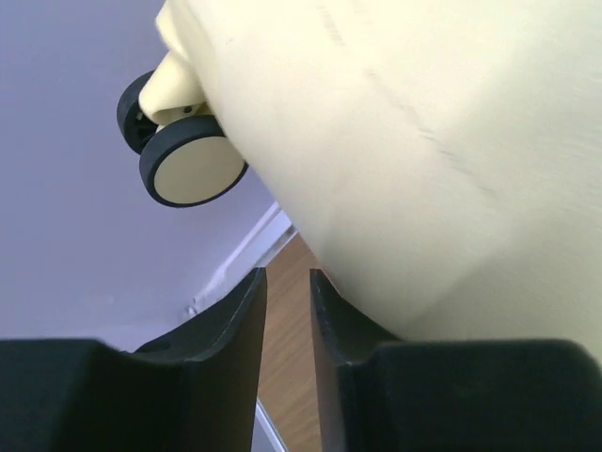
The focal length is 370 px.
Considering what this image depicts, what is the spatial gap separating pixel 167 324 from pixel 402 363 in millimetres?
397

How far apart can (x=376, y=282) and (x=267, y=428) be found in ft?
0.984

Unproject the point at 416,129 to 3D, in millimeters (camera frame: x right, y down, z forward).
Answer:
(24, -22, 80)

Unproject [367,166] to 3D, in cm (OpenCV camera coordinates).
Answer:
(1.6, -1.6, 9.0)

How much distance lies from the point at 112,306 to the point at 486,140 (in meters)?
0.361

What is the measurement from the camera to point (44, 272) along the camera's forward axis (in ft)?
0.847

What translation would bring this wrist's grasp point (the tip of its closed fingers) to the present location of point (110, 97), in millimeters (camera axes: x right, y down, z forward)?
(-94, -88, 40)

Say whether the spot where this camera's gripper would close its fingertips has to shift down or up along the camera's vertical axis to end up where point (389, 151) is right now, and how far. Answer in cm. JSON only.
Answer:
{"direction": "up", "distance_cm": 3.7}

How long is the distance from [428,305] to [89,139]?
0.197 meters

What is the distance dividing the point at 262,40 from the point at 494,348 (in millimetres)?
98

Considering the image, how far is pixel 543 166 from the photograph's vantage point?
6.7cm

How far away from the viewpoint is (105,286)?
0.320m

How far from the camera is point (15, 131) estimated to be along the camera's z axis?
6.81 inches

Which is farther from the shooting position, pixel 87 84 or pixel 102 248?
pixel 102 248

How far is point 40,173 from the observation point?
0.198 meters

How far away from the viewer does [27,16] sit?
0.471 feet

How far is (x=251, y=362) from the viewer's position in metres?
0.100

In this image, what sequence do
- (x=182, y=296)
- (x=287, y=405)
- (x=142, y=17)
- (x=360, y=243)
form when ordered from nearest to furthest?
(x=360, y=243) < (x=142, y=17) < (x=287, y=405) < (x=182, y=296)

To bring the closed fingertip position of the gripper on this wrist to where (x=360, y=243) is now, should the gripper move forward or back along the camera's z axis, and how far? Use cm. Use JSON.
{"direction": "back", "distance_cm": 5.1}

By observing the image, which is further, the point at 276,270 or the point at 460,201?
the point at 276,270

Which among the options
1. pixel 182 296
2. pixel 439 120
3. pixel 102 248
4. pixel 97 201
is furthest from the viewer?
pixel 182 296

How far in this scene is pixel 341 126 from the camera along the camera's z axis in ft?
0.300

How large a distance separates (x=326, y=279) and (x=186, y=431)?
7.7cm

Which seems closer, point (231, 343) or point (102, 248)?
point (231, 343)

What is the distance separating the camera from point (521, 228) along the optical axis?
71mm

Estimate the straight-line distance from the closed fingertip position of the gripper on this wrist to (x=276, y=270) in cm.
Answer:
19.8

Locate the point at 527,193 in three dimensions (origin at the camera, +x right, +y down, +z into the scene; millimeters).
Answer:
(42, -7, 69)
